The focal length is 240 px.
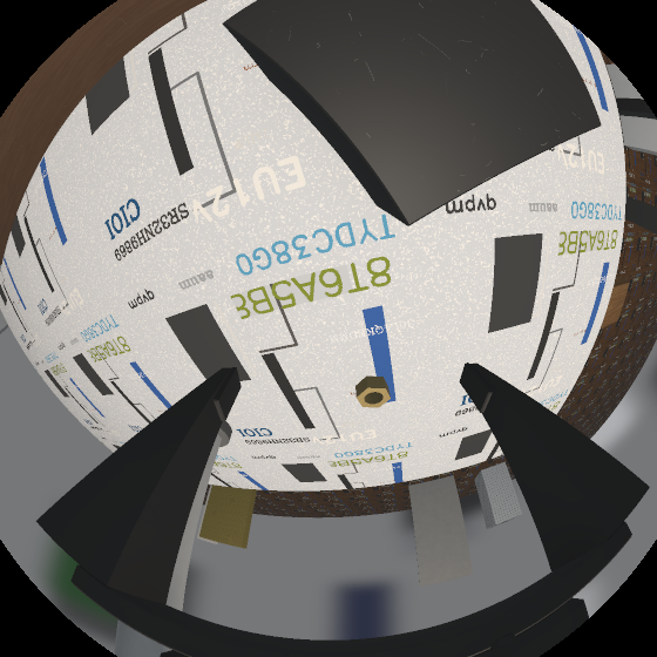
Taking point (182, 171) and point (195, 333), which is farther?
point (195, 333)

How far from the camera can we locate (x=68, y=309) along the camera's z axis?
20.9 centimetres

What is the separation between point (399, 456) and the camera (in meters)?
0.360

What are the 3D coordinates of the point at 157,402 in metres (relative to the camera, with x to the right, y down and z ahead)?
(-0.270, 0.118, 0.306)

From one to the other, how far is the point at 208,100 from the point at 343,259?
16.8 centimetres

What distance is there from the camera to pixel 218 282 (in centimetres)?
19.1

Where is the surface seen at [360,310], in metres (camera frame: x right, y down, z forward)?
(0.027, -0.015, 0.204)

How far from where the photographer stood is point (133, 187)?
13.7 centimetres

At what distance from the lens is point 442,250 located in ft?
0.557

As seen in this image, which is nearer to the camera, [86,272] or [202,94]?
[202,94]

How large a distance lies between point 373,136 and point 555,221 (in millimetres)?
211

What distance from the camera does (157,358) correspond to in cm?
24.8

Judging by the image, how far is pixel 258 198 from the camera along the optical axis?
6.02 inches

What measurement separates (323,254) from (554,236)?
0.732 feet

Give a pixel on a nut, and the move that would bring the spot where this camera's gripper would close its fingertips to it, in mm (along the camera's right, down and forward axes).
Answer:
(370,386), offset (31, 38, 138)

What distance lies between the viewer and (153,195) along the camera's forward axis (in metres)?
0.144

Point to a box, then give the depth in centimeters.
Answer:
(414, 106), 5.8 centimeters

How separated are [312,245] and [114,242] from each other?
0.665 ft

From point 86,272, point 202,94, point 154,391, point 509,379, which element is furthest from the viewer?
point 154,391
